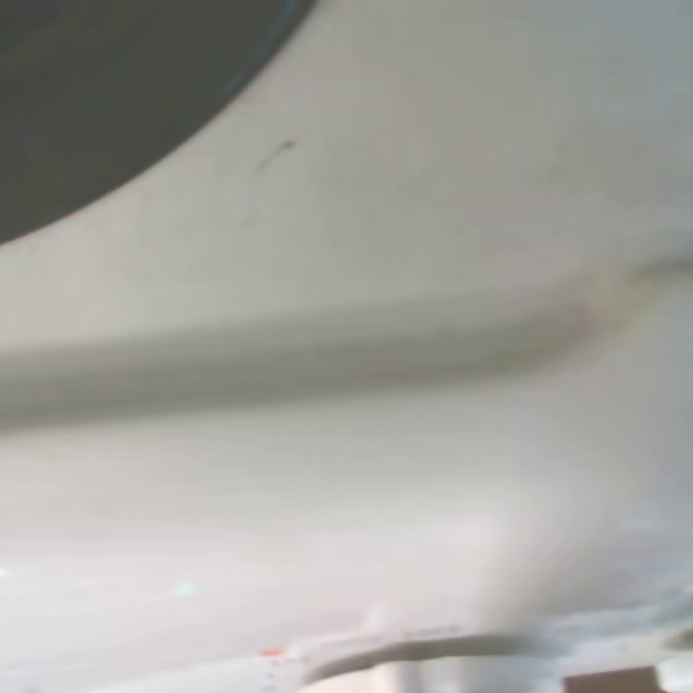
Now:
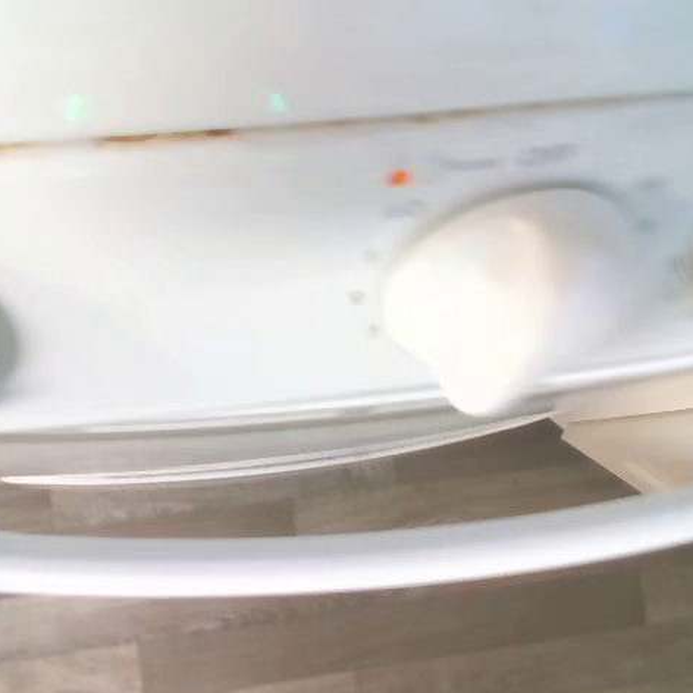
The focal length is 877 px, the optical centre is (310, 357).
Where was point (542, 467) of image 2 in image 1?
hidden
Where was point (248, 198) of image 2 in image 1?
[109, 680]
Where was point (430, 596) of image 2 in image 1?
hidden
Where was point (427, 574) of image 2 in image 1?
out of view
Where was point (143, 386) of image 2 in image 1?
out of view
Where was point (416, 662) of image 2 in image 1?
hidden
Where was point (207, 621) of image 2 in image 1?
hidden
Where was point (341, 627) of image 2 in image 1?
hidden
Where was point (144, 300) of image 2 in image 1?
out of view
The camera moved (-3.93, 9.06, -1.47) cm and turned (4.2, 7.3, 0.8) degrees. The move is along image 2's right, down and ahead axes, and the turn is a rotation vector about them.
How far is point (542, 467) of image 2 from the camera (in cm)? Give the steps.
Match in image 1: hidden, so can't triangulate
Estimated depth: about 109.0 cm
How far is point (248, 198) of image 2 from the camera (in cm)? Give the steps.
Match in image 1: (109, 680)
Lens distortion: small
Corrected for the turn = (109, 680) rotated by (-4.2, -7.3, -0.8) degrees = (-16, 774)
Parallax in y = 774 - 198 = 576 px
Pixels from centre = 774 - 357 = 417 px
Depth = (focal length * move down - pixels from centre * move ahead) / parallax = (877 * 9.06 - 417 * (-1.47)) / 576 = (7945.62 - (-612.99)) / 576 = 8558.61 / 576 = 14.9 cm
